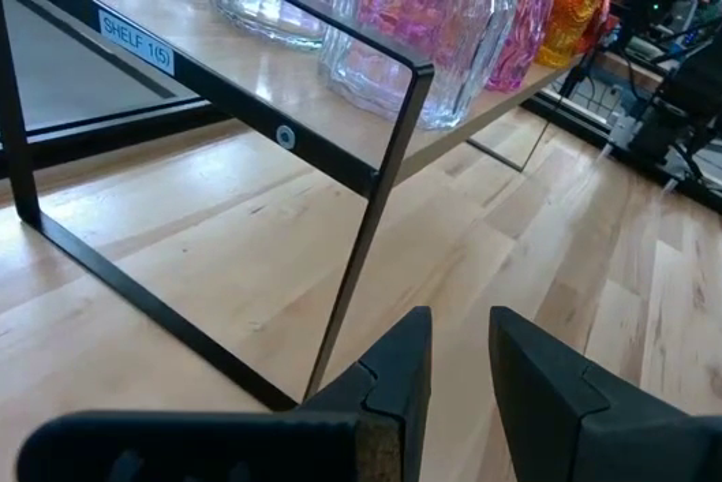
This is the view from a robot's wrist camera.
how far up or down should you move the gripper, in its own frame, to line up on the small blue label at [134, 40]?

2.8in up.

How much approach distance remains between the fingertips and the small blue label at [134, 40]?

Around 2.7in.

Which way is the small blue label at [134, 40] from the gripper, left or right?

Left.

